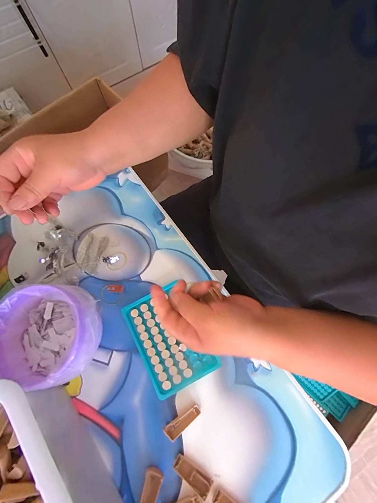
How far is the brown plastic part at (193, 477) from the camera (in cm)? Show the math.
Edge pixels: (177, 458), (209, 492)
Actual size ≈ 5.6 cm
Size in pixels = √((209 - 177)² + (492 - 458)²) = 47 px
Focal length ≈ 230 px
Distance = focal length × actual size / size in pixels = 230 × 5.6 / 47 = 27.4 cm
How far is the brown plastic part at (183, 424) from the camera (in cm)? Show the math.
Edge pixels: (166, 436), (199, 408)
Actual size ≈ 5.5 cm
Size in pixels = √((199 - 166)² + (436 - 408)²) = 43 px
Distance = focal length × actual size / size in pixels = 230 × 5.5 / 43 = 29.4 cm
